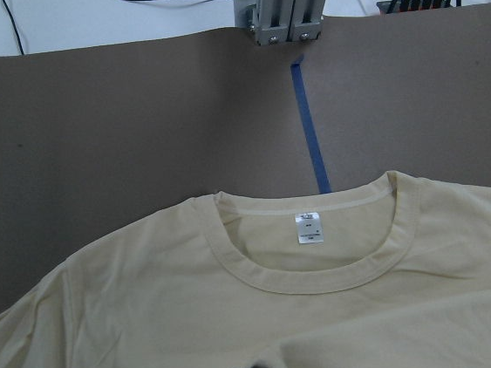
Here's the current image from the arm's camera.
Using the small white label as the anchor, which vertical direction in the image is the T-shirt at x=358, y=287? Answer up or down. -> down
is the small white label too wide for a gripper opening of 3.6 centimeters? Write 1 for yes and 0 for no. -> 0
Which horizontal direction must the T-shirt at x=358, y=287 itself travel to be centred in the picture? -> left
